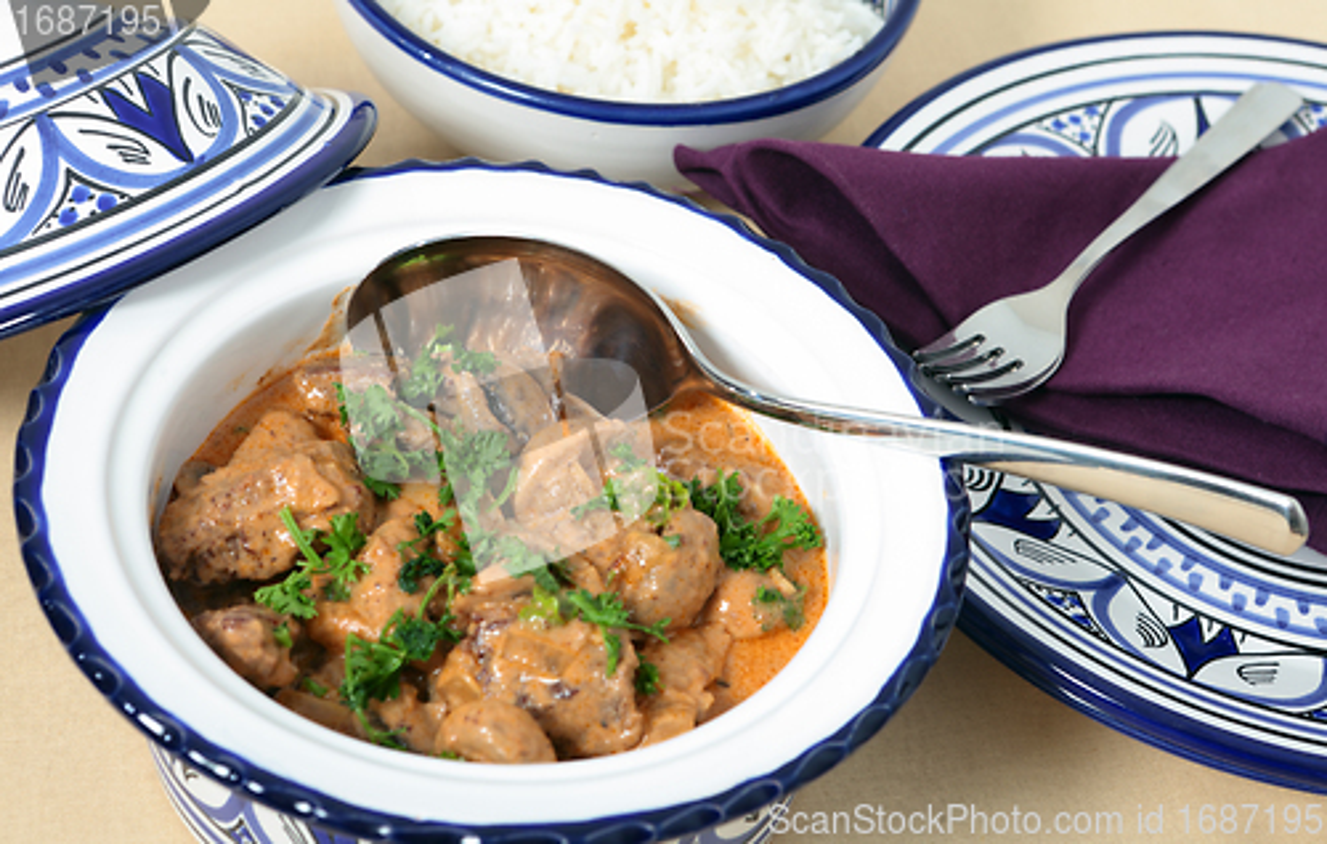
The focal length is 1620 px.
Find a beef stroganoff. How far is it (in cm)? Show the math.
Position in the image: (492, 556)
Edge pixels: (163, 524), (826, 593)
Span in pixels = √((826 − 163)² + (593 − 524)²) = 667 px
Actual span ≈ 17.0 cm
Depth = focal length × actual span / span in pixels = 1620 × 17.0 / 667 = 41.3 cm
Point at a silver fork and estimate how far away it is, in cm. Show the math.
Position in the image: (1041, 314)
Edge pixels: (954, 388), (1288, 88)
Span in pixels = √((1288 − 954)² + (388 − 88)²) = 449 px
Actual span ≈ 13.8 cm
Depth = focal length × actual span / span in pixels = 1620 × 13.8 / 449 = 49.8 cm
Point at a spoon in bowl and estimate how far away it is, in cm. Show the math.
Position in the image: (672, 364)
Edge pixels: (370, 277), (1301, 532)
Span in pixels = √((1301 − 370)² + (532 − 277)²) = 965 px
Actual span ≈ 26.9 cm
Depth = focal length × actual span / span in pixels = 1620 × 26.9 / 965 = 45.2 cm
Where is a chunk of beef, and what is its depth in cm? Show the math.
Position in the image: (258, 500)
Edge pixels: (163, 561), (349, 449)
Span in pixels = √((349 − 163)² + (561 − 449)²) = 217 px
Actual span ≈ 5.5 cm
Depth = focal length × actual span / span in pixels = 1620 × 5.5 / 217 = 41.1 cm
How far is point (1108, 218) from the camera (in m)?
0.530
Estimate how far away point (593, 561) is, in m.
0.419
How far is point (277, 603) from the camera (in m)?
0.401
